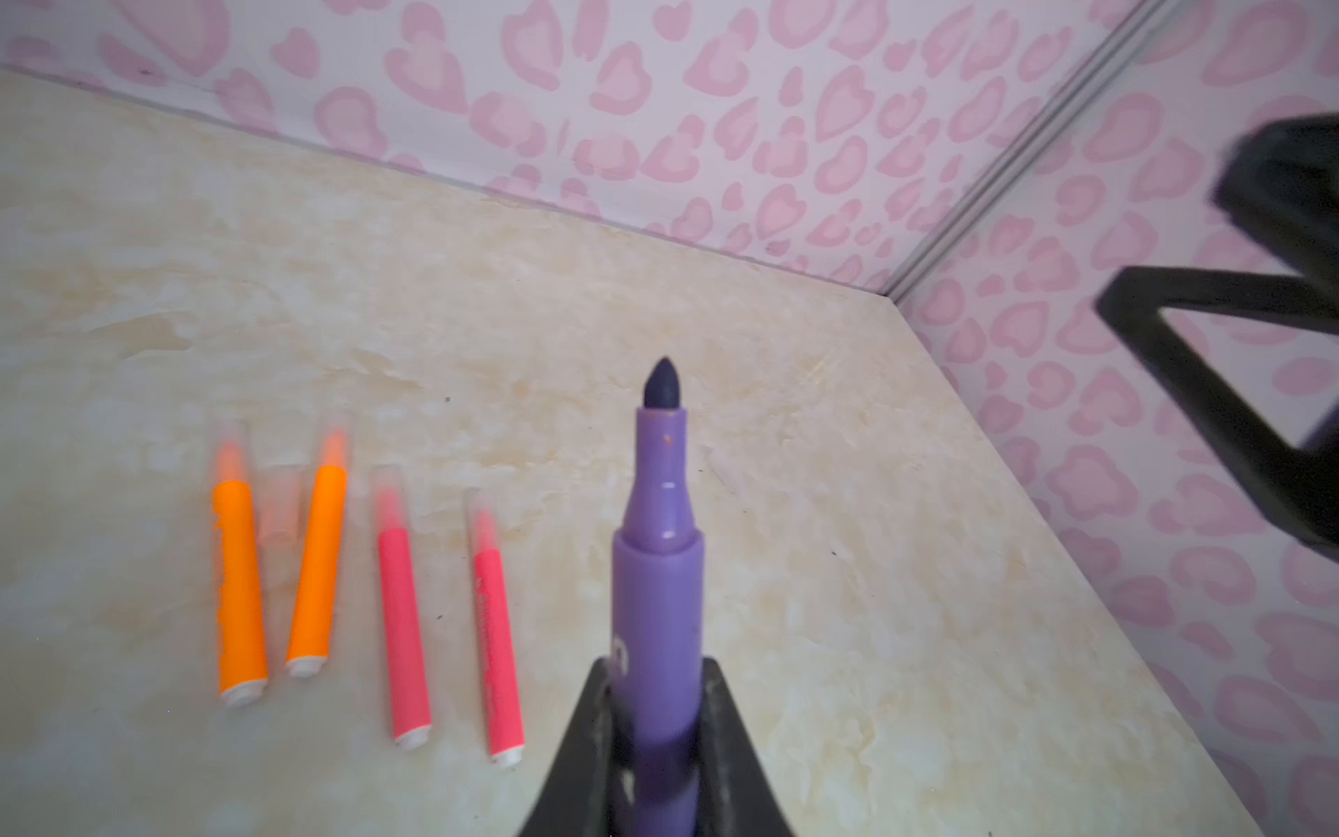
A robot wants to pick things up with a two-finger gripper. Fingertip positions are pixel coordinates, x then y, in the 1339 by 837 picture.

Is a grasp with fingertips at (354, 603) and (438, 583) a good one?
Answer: Yes

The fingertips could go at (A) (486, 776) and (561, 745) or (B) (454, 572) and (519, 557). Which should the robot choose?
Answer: B

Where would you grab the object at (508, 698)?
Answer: [[458, 631], [525, 619]]

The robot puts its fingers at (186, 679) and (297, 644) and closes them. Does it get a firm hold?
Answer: No

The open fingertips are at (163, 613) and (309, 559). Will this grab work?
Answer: No

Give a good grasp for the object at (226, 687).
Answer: [[184, 571], [287, 546]]

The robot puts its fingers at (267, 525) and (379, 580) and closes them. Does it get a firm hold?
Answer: No

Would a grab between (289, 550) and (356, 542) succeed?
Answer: Yes

